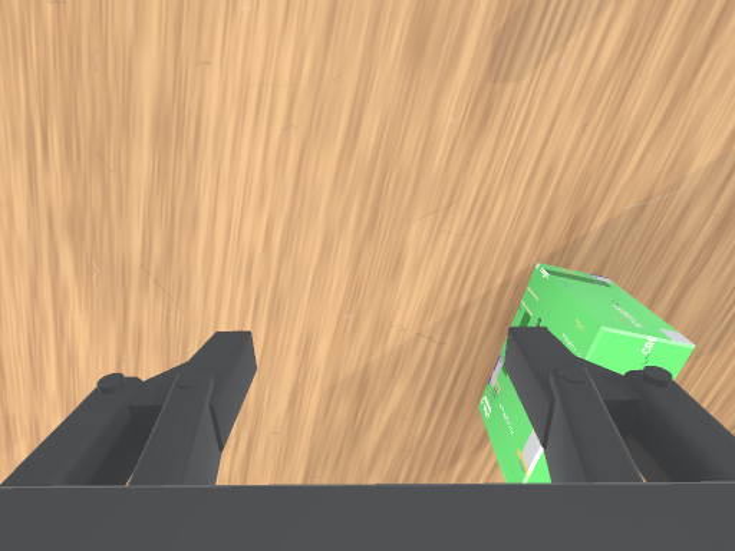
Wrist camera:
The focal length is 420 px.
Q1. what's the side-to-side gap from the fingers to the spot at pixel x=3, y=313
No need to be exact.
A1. From here, 15 cm left.

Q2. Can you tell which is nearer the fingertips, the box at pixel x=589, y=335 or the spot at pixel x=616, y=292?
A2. The box is nearer.

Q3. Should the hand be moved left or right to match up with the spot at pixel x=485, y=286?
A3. My answer: right.

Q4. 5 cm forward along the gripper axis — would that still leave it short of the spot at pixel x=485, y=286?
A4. yes

